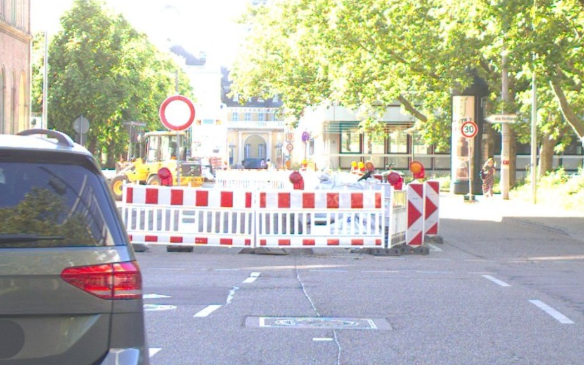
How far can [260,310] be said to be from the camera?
2024 centimetres

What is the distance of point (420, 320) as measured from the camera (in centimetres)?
1921

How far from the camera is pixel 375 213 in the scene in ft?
141

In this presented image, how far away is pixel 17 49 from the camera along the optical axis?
68.9m

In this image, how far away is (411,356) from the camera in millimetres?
15917

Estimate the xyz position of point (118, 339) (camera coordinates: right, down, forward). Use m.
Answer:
(-0.76, 0.68, 9.46)

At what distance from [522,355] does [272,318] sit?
3.82 meters

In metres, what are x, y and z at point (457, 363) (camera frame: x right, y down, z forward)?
(1.17, 1.27, 15.38)

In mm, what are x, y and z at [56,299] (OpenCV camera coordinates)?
(-1006, 496, 9299)

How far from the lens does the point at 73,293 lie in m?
9.33

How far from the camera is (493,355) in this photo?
1605 centimetres

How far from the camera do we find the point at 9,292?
921cm

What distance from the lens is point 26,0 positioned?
7451 centimetres
